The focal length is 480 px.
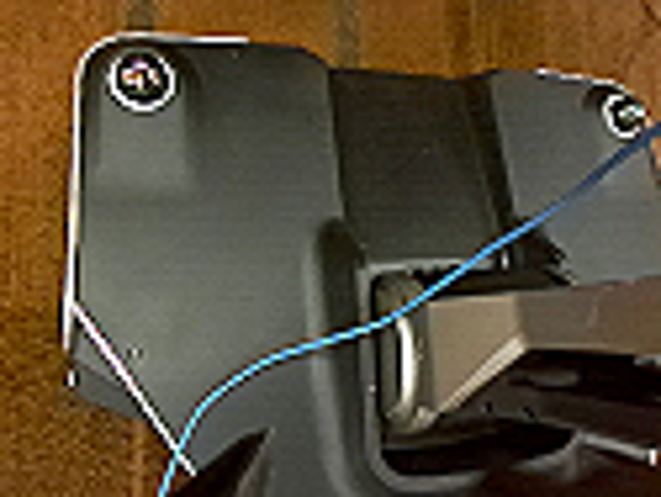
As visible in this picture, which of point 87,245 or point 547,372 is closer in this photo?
point 547,372

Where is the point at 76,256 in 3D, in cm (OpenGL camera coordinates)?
(-20.0, -0.6, -38.4)

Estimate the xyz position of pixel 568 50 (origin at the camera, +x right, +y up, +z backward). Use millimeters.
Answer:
(472, 394, -938)

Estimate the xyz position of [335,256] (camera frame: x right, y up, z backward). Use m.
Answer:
(0.005, -0.007, -0.417)

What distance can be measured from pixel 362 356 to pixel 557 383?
151 millimetres

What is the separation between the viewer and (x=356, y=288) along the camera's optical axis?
1.333 feet

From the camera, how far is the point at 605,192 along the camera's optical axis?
53.9 centimetres

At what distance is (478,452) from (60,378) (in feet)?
1.73

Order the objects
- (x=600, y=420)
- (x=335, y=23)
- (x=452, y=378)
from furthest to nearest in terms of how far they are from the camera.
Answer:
(x=335, y=23), (x=452, y=378), (x=600, y=420)

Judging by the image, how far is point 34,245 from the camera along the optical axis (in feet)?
2.10

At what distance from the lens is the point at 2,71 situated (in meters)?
0.66

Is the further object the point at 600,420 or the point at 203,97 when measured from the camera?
the point at 203,97

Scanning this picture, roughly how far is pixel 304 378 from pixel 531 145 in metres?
0.36

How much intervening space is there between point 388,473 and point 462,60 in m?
0.74

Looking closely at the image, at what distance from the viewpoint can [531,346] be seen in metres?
0.29

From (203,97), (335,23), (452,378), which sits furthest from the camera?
(335,23)

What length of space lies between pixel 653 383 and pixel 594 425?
3.9cm

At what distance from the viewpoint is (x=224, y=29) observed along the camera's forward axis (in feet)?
2.46

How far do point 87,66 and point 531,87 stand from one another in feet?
1.51

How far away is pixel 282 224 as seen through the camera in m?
0.42

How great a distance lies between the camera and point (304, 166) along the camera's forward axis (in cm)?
43.9

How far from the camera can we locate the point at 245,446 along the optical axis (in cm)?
11.2

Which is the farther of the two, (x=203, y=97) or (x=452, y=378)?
(x=203, y=97)
